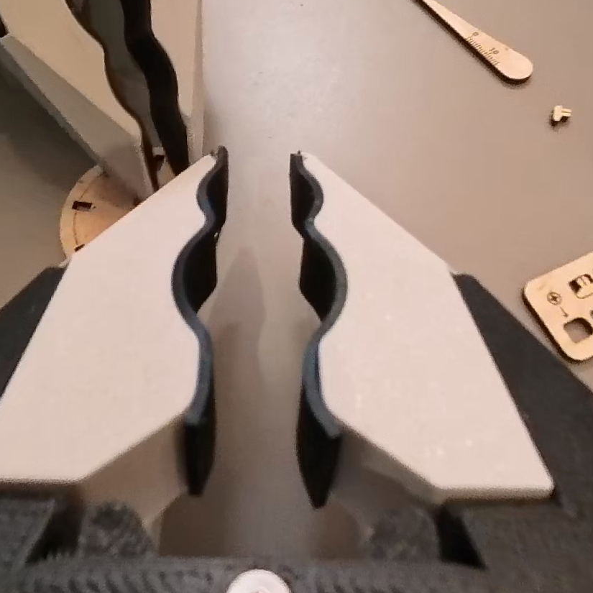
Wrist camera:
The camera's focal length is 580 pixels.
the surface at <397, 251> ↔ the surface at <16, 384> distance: 6.2 centimetres.
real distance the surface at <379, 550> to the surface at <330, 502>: 9.9 centimetres.
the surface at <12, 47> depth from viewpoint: 13.8 centimetres.
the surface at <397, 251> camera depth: 10.0 centimetres.
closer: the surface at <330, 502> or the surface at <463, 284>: The surface at <463, 284>.
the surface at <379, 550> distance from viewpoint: 6.2 centimetres.
